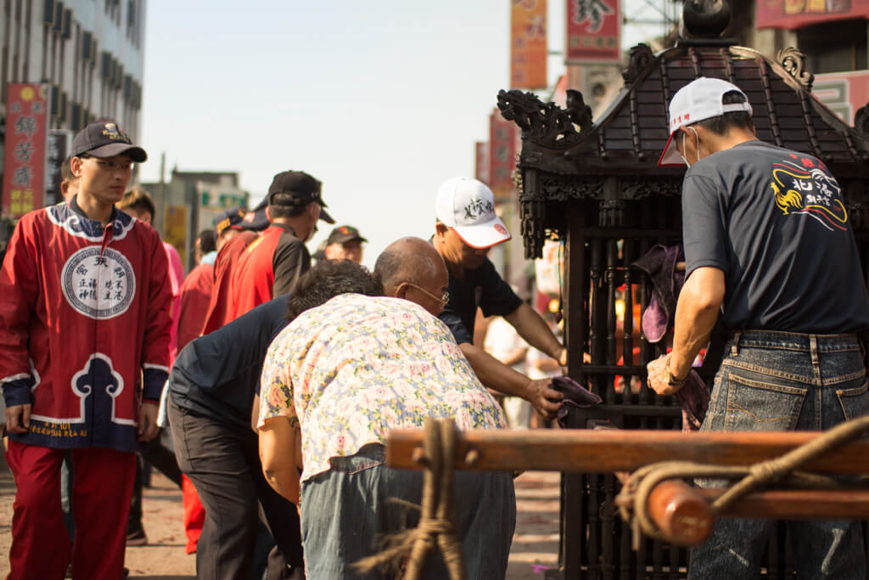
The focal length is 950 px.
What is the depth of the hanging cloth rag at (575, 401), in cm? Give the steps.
Edges: (558, 422), (598, 396)
Physical size ≈ 19.4 cm
Size in the image = √((598 − 558)² + (422 − 396)²) = 48 px
Distance = focal length × physical size ÷ size in the image = 950 × 19.4 ÷ 48 = 384.0 cm
